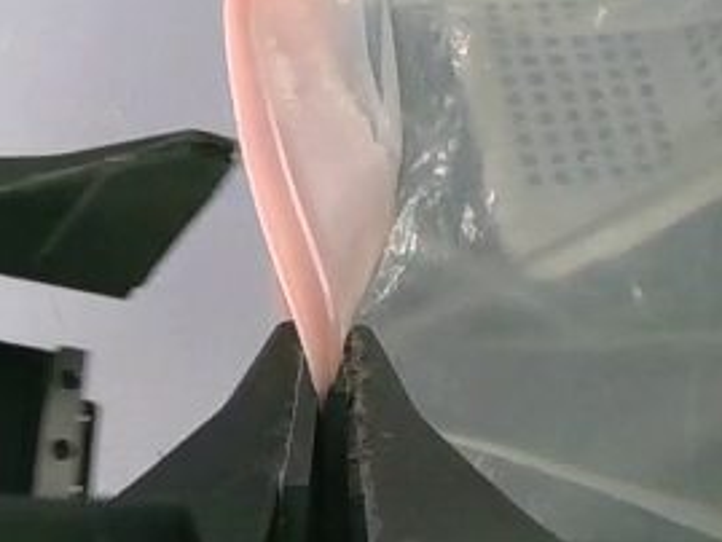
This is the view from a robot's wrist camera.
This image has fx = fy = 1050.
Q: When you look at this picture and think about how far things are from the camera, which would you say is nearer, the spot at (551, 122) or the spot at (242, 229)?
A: spot at (551, 122)
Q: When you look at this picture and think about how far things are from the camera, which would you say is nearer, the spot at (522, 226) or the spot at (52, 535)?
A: spot at (52, 535)
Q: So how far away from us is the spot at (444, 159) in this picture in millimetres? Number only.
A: 220
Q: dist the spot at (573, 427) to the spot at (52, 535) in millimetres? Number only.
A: 215
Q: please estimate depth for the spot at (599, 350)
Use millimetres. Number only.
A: 242
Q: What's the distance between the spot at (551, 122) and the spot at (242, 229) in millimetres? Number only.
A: 694
